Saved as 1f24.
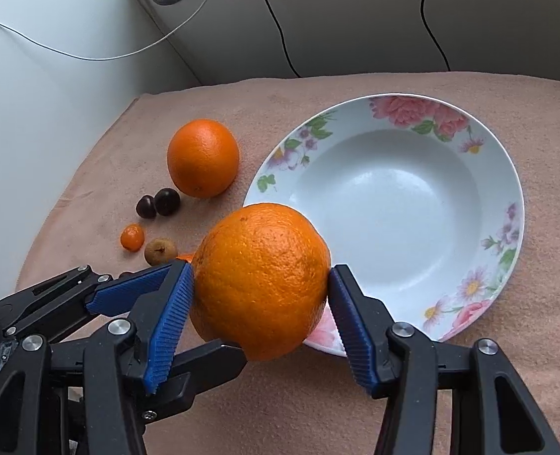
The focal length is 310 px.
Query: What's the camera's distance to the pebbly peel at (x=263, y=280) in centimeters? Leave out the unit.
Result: 10.7
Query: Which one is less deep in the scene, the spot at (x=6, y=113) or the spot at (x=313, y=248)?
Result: spot at (x=313, y=248)
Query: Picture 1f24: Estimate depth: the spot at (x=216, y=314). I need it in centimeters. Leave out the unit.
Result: 11.0
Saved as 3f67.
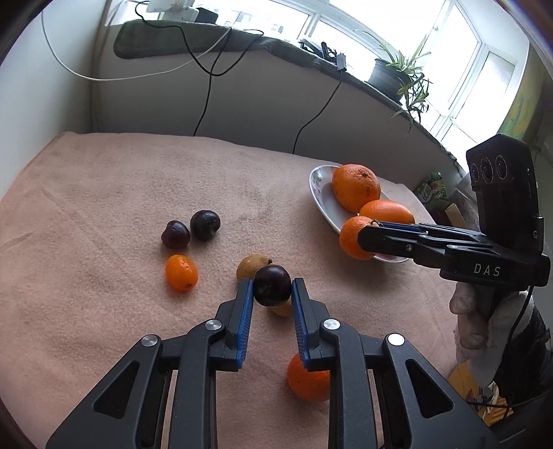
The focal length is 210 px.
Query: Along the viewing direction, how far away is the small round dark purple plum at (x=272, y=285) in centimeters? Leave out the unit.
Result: 11.3
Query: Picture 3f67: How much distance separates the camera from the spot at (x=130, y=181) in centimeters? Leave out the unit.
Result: 19.1
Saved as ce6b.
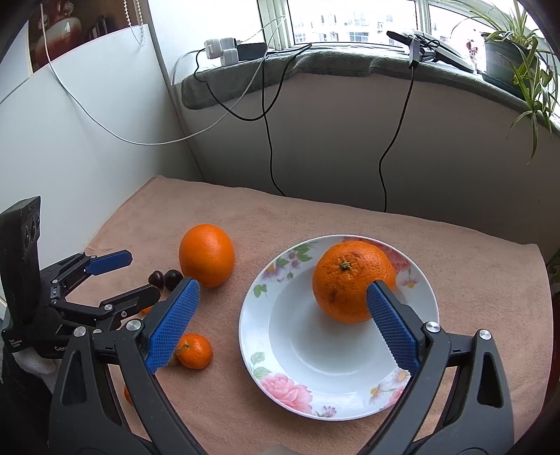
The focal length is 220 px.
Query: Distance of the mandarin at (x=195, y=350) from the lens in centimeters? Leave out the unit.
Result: 16.1
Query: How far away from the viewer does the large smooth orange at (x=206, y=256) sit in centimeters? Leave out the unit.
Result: 20.5
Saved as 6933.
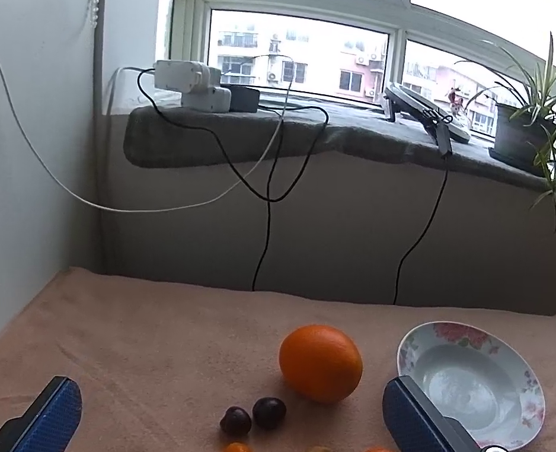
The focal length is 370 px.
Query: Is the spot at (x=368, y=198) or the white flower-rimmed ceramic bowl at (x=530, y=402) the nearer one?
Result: white flower-rimmed ceramic bowl at (x=530, y=402)
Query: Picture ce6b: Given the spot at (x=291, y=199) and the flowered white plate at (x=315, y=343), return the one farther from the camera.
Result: spot at (x=291, y=199)
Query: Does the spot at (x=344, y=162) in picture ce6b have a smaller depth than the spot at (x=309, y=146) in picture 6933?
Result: Yes
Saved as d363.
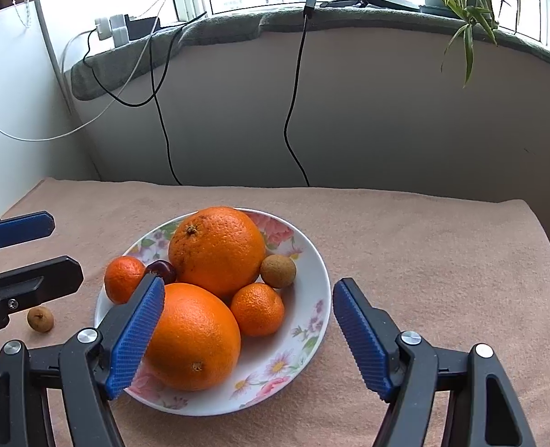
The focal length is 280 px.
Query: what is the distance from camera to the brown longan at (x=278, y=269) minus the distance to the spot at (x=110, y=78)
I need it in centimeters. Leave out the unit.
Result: -20.6
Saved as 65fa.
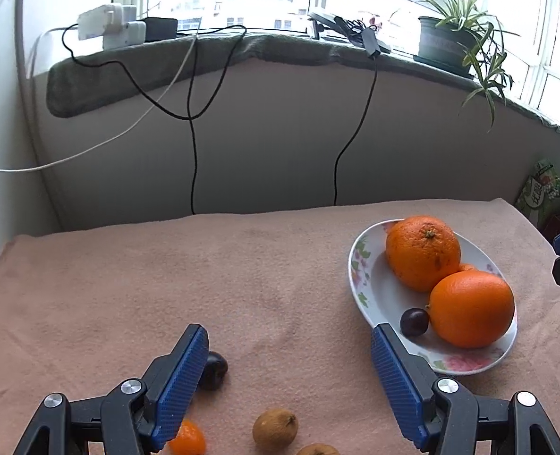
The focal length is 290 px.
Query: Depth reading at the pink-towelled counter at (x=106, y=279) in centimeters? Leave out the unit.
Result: 24.0
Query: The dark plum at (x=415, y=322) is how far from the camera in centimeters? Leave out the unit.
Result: 20.3
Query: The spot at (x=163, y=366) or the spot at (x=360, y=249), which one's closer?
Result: spot at (x=163, y=366)
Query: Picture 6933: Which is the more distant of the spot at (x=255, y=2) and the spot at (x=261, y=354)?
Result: spot at (x=255, y=2)
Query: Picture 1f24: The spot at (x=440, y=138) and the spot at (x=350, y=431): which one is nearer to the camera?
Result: spot at (x=350, y=431)
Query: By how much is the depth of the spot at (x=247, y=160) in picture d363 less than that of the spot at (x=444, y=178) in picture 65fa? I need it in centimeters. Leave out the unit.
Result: 10.8
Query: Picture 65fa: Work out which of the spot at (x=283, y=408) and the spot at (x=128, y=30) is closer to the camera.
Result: spot at (x=283, y=408)
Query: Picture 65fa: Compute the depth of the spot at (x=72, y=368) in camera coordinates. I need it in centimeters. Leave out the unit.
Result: 16.5
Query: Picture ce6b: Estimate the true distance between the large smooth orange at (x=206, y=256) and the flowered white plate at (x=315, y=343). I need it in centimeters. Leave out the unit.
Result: 13.5
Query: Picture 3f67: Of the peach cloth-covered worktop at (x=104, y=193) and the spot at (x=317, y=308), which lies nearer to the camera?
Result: spot at (x=317, y=308)
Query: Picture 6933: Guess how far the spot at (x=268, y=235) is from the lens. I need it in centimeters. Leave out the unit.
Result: 55.4
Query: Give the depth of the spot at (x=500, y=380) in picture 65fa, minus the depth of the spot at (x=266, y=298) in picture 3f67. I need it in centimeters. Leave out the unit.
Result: 5.9
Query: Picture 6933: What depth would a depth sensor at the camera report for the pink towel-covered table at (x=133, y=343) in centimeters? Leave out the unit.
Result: 32.6
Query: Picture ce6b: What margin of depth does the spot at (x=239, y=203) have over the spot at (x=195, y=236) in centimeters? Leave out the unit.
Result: 11.6
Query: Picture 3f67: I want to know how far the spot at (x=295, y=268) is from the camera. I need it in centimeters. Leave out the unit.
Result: 19.9
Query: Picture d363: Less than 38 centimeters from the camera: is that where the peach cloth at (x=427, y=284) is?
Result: Yes
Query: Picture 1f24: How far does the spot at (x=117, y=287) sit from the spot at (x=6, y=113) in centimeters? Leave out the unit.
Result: 41.4
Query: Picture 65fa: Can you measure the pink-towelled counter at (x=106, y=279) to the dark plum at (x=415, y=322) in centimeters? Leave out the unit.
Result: 27.8
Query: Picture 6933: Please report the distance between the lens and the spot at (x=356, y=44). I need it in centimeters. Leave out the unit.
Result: 120.0
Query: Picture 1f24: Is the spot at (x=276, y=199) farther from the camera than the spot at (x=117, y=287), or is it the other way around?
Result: spot at (x=276, y=199)
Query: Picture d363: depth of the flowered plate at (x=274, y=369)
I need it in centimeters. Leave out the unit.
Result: 15.3
